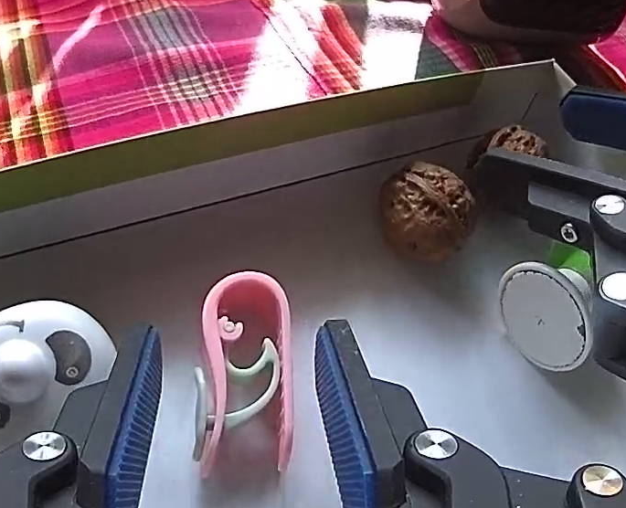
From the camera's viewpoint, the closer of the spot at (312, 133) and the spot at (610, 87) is the spot at (312, 133).
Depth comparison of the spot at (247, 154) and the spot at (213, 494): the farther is the spot at (247, 154).
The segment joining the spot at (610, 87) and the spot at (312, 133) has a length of 0.180 meters.
